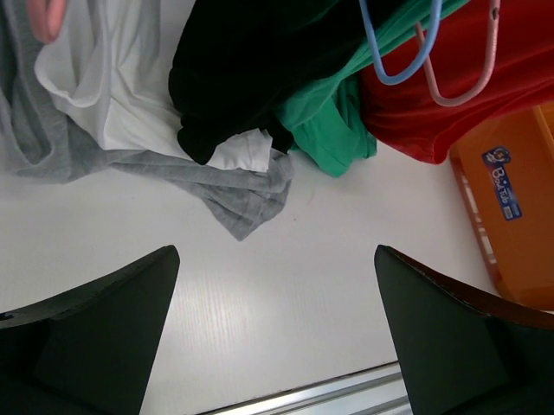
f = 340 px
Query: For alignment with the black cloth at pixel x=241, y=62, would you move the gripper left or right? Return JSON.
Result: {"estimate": "left"}
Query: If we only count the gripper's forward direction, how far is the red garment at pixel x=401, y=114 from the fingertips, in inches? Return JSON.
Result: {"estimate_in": 9.7}
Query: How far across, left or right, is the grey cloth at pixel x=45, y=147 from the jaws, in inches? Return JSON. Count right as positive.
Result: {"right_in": -7.5}
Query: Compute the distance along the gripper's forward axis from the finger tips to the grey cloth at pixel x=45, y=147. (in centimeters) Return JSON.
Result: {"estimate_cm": 13.5}
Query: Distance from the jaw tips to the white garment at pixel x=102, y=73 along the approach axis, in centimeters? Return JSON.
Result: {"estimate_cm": 13.5}
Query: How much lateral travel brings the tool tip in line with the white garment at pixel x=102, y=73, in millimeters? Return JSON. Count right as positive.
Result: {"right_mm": -117}
